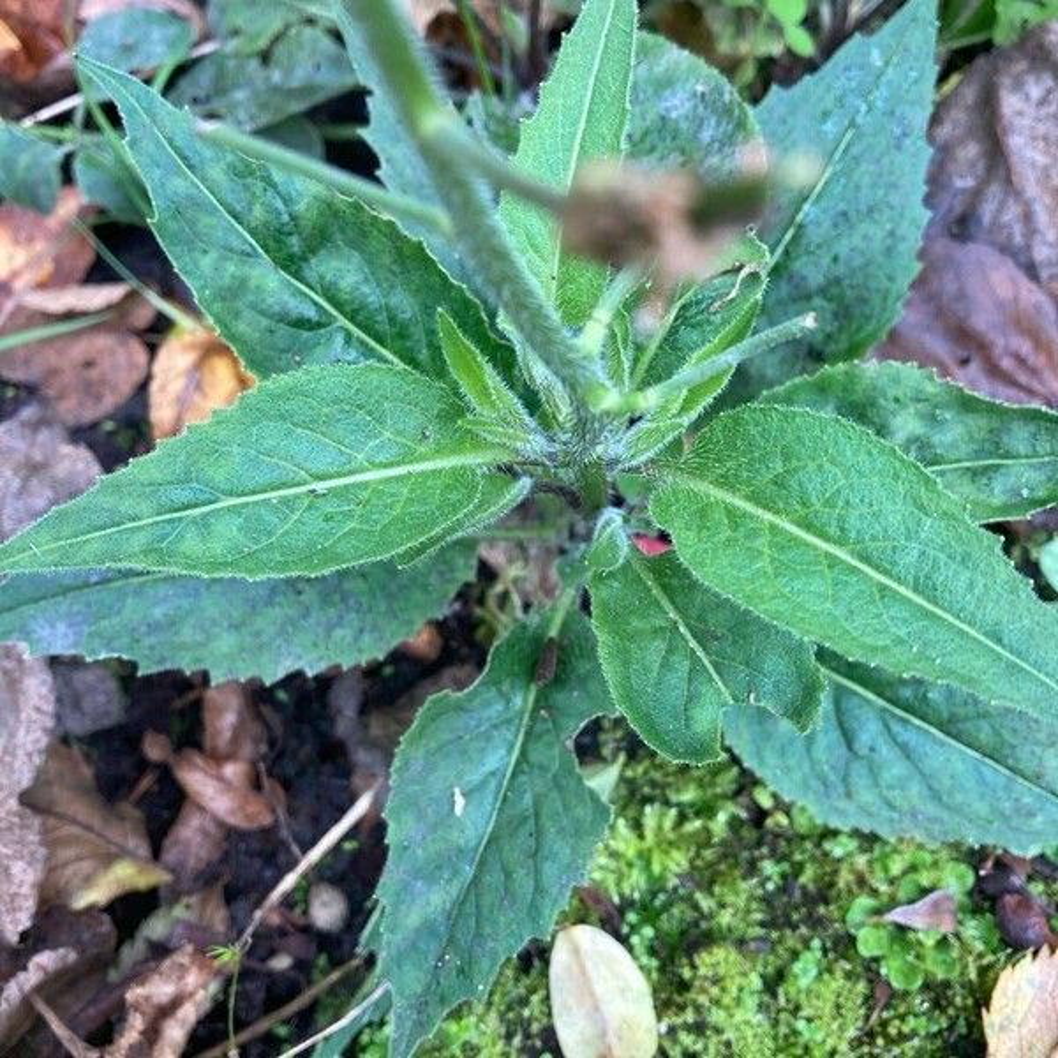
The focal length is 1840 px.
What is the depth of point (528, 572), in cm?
45.8
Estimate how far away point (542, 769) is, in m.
0.395
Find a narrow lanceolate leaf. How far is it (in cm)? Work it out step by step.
Pixel: (286, 251)
Opposite edges: (81, 67), (501, 357)
Apparent size = √((501 − 81)² + (357 − 67)²) = 510 px
Actual size ≈ 10.5 cm
Depth = focal length × actual size ÷ apparent size = 1840 × 10.5 ÷ 510 = 37.9 cm
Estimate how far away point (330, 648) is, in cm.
41.1
